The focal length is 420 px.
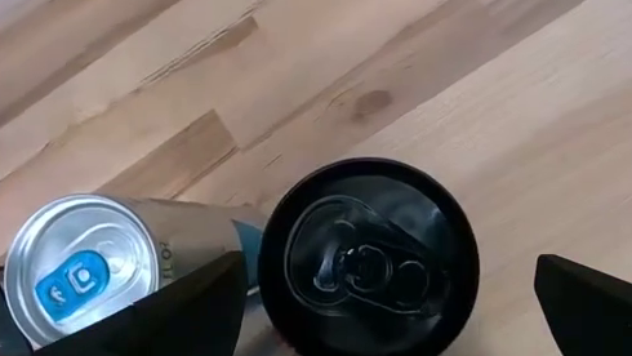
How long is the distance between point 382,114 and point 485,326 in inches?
6.35

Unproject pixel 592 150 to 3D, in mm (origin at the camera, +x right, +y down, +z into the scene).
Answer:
(166, -17, 235)

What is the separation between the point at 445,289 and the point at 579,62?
0.217m

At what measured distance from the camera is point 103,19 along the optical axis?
1.165 feet

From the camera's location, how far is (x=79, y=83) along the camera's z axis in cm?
35.4

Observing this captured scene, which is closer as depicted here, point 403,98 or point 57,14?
point 403,98

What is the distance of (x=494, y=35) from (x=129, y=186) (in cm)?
29.7

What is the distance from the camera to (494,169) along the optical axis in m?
0.245

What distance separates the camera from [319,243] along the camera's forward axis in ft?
0.349

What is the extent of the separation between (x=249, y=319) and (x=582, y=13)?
0.258 metres

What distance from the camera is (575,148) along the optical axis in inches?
9.33

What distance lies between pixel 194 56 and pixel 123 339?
305 mm

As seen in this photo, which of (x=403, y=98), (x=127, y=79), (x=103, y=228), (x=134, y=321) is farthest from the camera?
(x=127, y=79)

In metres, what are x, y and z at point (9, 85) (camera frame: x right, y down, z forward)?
(-0.243, -0.073, 0.365)

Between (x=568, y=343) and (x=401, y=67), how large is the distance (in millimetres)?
251

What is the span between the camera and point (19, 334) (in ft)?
0.463

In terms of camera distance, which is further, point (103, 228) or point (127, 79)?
point (127, 79)

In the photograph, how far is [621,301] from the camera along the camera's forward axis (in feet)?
0.231

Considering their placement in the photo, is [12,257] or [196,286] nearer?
[196,286]

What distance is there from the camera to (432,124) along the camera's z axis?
0.836 ft

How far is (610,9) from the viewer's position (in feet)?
0.789

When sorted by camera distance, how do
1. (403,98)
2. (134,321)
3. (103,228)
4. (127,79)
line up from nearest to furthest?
(134,321) < (103,228) < (403,98) < (127,79)

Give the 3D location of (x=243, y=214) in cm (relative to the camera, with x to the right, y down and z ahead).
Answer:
(-3.9, 2.0, 23.5)
